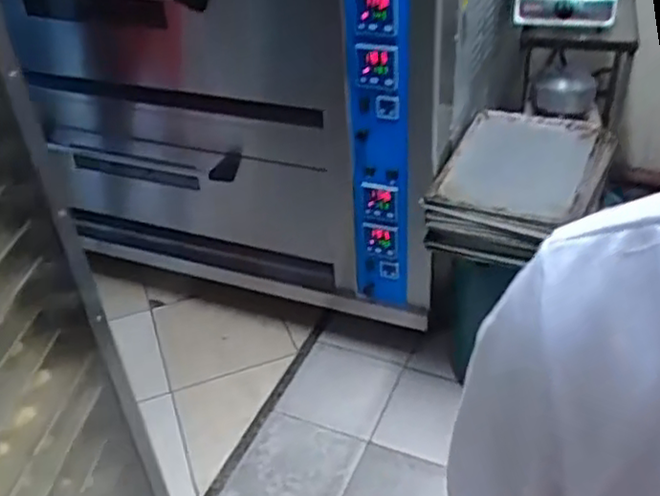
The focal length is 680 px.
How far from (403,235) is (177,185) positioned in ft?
2.43

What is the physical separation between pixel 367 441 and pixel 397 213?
24.36 inches

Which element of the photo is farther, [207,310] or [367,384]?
[207,310]

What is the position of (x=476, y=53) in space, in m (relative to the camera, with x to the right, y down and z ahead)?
(0.397, -0.526, 1.836)

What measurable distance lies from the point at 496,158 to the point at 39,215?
1077 mm

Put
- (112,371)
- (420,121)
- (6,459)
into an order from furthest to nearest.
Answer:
(420,121) > (112,371) > (6,459)

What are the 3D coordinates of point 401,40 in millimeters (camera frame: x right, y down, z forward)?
(152, -443, 1454)

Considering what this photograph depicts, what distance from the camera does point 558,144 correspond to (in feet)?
5.58

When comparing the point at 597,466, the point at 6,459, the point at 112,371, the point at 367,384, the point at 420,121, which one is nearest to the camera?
the point at 597,466

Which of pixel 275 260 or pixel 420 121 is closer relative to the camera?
pixel 420 121

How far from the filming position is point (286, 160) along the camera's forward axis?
182.3 centimetres

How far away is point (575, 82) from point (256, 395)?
1.32m

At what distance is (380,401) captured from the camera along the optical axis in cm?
191.2

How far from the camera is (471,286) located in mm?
2099

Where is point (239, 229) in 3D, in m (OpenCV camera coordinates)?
(-0.270, -0.056, 2.033)

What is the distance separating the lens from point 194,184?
6.679ft

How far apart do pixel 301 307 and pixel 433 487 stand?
2.197 feet

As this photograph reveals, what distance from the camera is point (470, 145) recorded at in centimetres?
169.3

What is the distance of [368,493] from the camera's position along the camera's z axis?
67.37 inches

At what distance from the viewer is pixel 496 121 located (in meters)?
1.82

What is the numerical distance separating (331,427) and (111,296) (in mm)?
930

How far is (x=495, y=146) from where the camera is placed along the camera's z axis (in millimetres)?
1694

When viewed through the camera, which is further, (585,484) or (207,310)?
(207,310)
